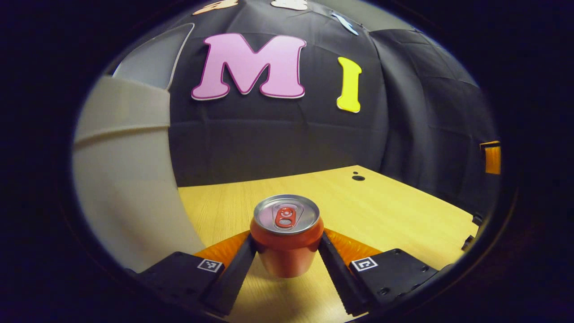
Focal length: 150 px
Q: What is the depth value of the spot at (404, 167) in inches?
A: Around 24.7 inches.
Q: What is the depth value of the orange-red pop can seen at (287, 235) in inches?
A: Around 3.7 inches.
Q: What is the depth value of the spot at (327, 115) in inches?
A: Around 20.2 inches.
Q: What is the depth value of the spot at (310, 85) in inches?
A: Around 17.0 inches.
Q: What is the depth value of the spot at (346, 220) in inches?
A: Around 12.3 inches.
Q: What is the depth value of the spot at (256, 188) in inches?
A: Around 19.0 inches.
Q: what is distance between the spot at (275, 246) and the orange-red pop can seen at (287, 235)
Give it in inches.
A: Around 0.6 inches.
Q: In this picture, how far from the camera is the spot at (297, 225) in inches?
A: Around 4.0 inches.
